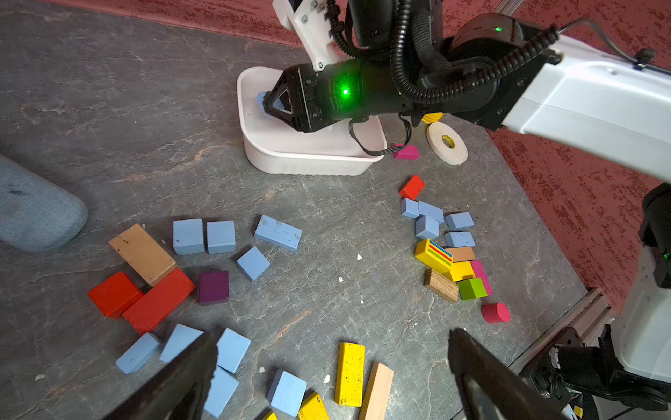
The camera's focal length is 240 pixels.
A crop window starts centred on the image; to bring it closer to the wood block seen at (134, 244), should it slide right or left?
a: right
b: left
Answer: b
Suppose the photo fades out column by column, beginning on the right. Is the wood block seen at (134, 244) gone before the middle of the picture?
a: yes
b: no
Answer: b
